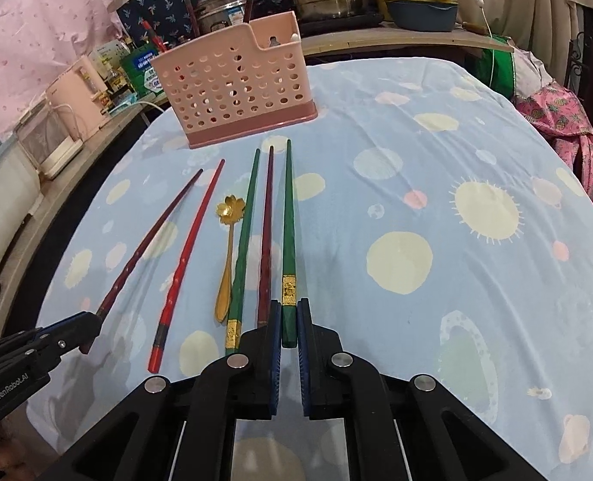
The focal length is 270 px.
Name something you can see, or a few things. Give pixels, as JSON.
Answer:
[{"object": "green chopstick", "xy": [287, 220]}]

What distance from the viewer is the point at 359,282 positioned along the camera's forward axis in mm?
168

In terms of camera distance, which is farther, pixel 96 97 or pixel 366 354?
pixel 96 97

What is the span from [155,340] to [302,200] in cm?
16.4

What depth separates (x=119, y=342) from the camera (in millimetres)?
180

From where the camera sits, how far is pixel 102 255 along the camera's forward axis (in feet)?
0.840

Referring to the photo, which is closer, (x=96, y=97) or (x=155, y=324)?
(x=155, y=324)

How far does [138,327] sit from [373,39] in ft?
2.367

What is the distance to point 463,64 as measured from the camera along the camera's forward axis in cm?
57.4

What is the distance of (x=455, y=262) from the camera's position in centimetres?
15.7

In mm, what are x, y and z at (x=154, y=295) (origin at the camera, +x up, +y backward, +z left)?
(-47, -202, 120)

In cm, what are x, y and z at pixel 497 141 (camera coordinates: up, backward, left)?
(10.8, -21.6, -22.1)

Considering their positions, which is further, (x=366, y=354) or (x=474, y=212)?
(x=474, y=212)

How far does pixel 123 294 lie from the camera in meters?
0.211

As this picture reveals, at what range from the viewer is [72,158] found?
0.501 m

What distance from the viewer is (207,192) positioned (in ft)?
0.868

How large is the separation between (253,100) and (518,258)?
320 mm

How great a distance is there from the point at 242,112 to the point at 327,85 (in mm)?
166
